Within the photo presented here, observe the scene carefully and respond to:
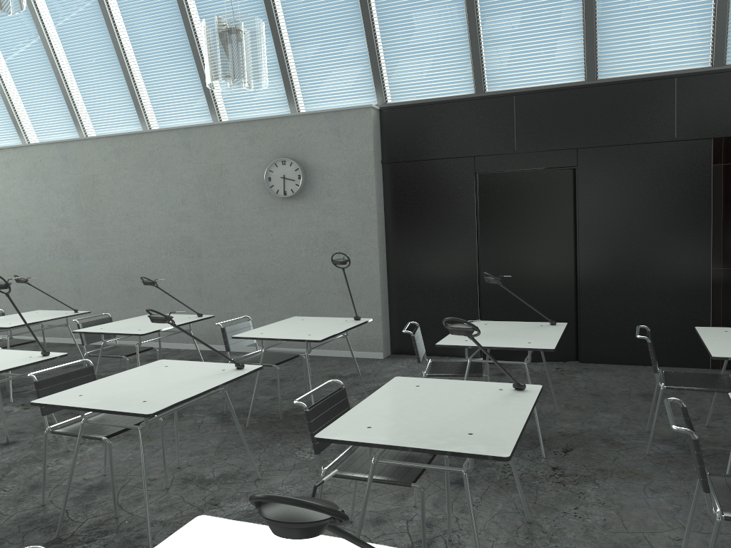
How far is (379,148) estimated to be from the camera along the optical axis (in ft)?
21.0

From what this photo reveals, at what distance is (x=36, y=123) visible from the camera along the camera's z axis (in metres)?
8.06

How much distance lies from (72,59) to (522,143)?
5282mm

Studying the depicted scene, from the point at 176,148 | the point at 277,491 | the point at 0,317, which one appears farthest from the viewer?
the point at 176,148

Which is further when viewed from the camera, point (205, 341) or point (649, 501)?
point (205, 341)

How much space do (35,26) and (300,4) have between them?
3.40 meters

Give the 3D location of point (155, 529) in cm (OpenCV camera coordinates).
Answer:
(-101, 122, 304)

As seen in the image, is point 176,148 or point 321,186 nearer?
point 321,186

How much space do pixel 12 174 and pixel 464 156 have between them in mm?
5824

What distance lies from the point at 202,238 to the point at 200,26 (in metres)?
2.27

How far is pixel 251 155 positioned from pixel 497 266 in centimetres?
285

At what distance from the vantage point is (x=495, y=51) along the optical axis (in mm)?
5844

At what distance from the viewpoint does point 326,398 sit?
9.08 ft

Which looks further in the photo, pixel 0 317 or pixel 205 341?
pixel 205 341

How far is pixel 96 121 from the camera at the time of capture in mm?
7734

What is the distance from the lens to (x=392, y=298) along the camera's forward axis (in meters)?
6.55

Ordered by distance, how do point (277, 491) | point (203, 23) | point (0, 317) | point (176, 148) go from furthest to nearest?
point (176, 148) → point (0, 317) → point (203, 23) → point (277, 491)

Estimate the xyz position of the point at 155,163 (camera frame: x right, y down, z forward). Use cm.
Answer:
(-239, -127, 724)

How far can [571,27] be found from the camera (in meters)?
5.55

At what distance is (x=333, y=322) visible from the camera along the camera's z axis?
4828mm

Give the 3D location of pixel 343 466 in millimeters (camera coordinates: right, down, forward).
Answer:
(-94, 804, 2645)

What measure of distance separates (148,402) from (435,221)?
3.99m

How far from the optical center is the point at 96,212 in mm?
7636
